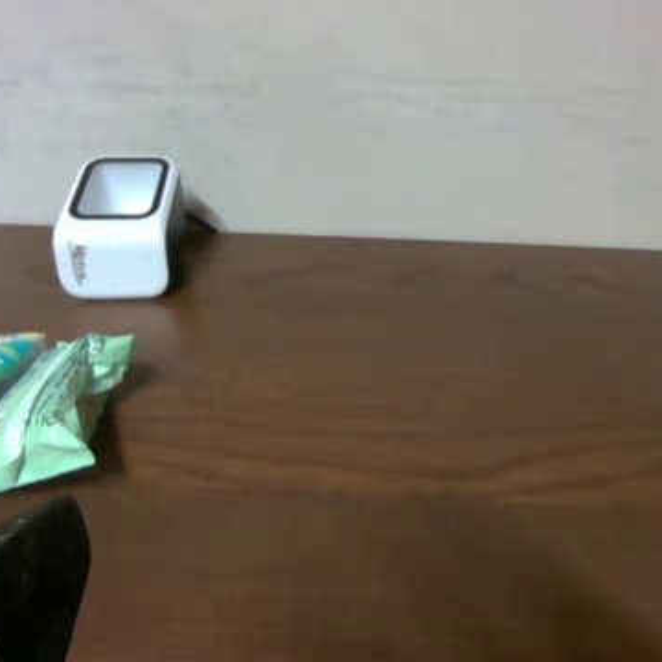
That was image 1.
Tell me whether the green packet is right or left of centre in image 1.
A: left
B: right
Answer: A
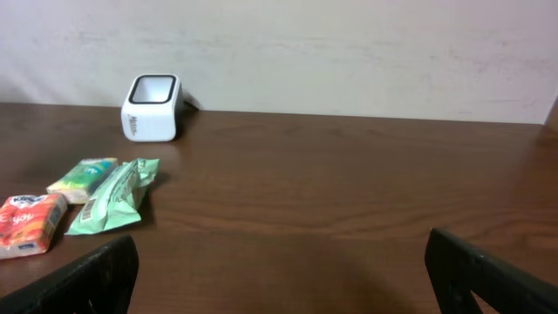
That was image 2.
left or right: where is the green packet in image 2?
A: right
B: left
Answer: B
